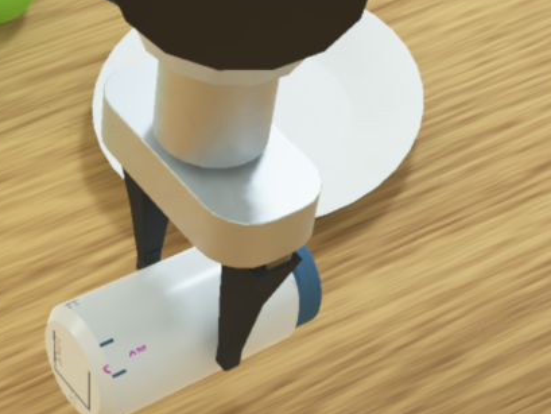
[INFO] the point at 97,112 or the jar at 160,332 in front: jar at 160,332
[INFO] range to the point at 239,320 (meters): 0.656
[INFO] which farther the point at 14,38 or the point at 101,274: point at 14,38
